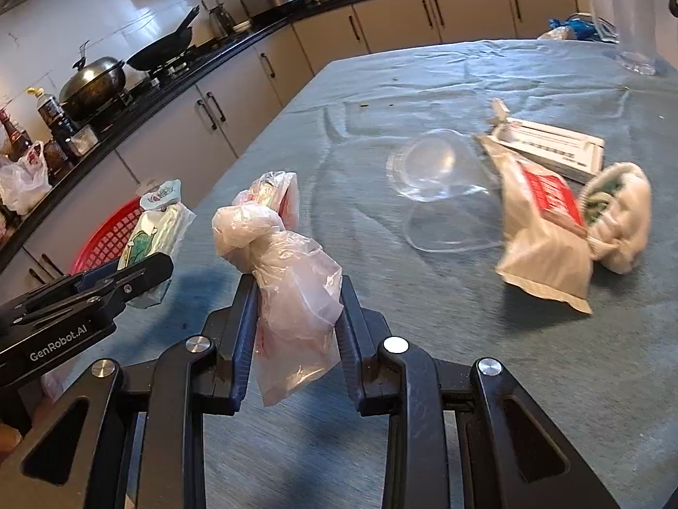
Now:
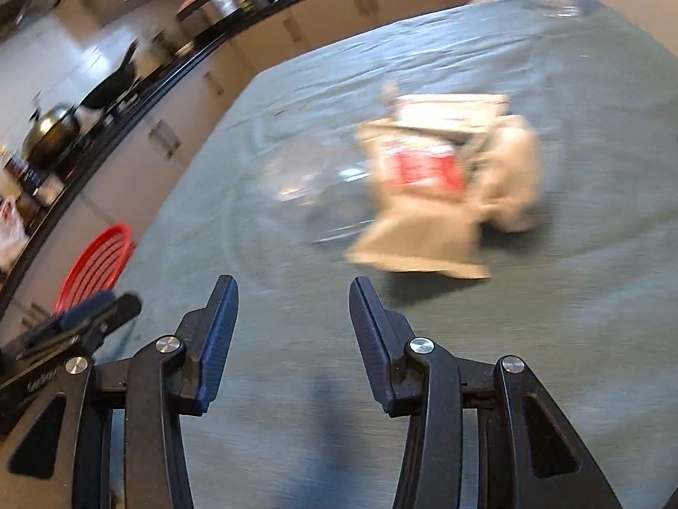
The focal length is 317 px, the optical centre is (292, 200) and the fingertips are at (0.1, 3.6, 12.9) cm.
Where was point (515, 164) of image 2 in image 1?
[637, 209]
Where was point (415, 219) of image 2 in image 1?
[552, 247]
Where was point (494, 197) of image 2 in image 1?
[615, 237]
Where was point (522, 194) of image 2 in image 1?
[637, 238]
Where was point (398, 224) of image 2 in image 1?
[539, 250]
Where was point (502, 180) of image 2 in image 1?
[623, 222]
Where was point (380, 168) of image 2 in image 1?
[516, 187]
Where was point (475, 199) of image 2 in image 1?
[597, 236]
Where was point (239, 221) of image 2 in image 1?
[323, 212]
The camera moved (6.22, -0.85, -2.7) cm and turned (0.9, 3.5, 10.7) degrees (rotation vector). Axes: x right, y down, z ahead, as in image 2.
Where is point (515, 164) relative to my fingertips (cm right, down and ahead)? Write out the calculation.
Same point in image 1: (637, 209)
Lens distortion: too large to triangulate
Depth ≈ 12.4 cm
Right of the camera ≈ 10.7 cm
Down from the camera ≈ -1.8 cm
Offset = (right, down, depth) − fingertips = (10.7, -1.8, 12.4) − (0.1, 3.6, 12.9) = (10.6, -5.4, -0.5) cm
Between the fingers? no
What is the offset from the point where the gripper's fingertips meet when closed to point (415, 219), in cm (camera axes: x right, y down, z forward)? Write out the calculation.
Same point in image 1: (552, 247)
Lens distortion: too large to triangulate
Depth ≈ 14.8 cm
Right of the camera ≈ 6.1 cm
Down from the camera ≈ 0.9 cm
Offset = (right, down, depth) − fingertips = (6.1, 0.9, 14.8) − (0.1, 3.6, 12.9) = (6.0, -2.7, 1.9) cm
Between the fingers? no
